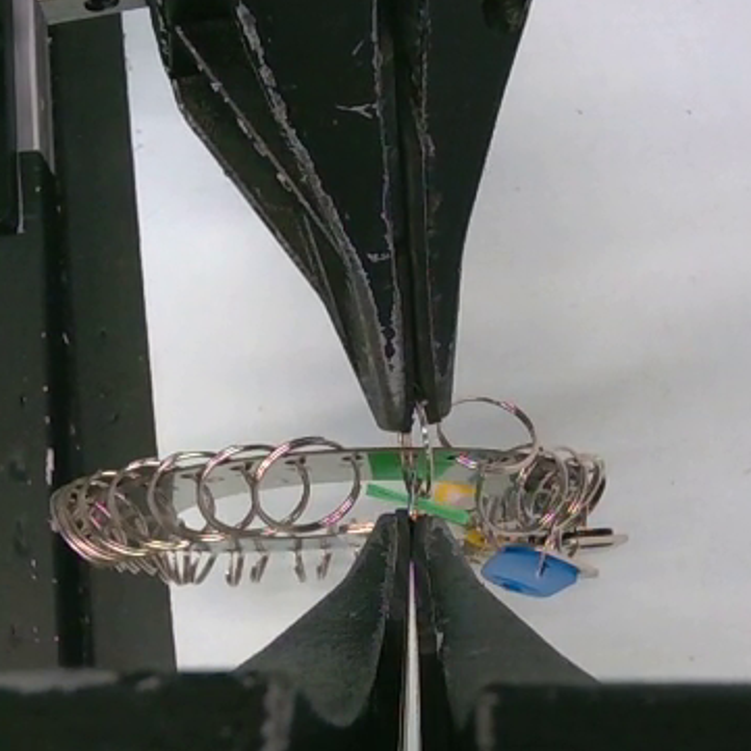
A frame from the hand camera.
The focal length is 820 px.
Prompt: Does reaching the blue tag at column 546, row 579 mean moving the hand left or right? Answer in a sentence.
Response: Relative to my fingers, the blue tag at column 546, row 579 is on my right.

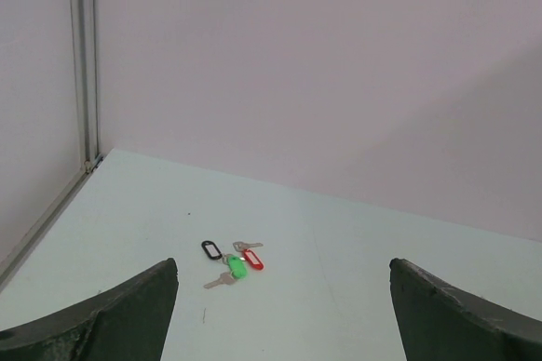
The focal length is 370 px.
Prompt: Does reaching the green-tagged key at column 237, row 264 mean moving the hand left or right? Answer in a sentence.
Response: Relative to my fingers, the green-tagged key at column 237, row 264 is on my left.

